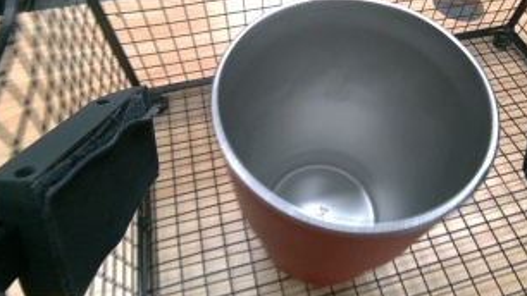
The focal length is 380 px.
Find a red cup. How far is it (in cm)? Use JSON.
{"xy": [328, 252], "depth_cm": 10.4}
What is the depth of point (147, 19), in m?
0.34
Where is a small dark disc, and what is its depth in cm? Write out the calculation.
Position in the image: (457, 4)
Endpoints: (434, 0), (482, 9)
Apparent span = √((482 - 434)² + (9 - 0)²) = 49 px
Real span ≈ 4.8 cm
Depth = focal length × real span / apparent span = 380 × 4.8 / 49 = 37.2 cm
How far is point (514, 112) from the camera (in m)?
0.28
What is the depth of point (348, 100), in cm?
17.5
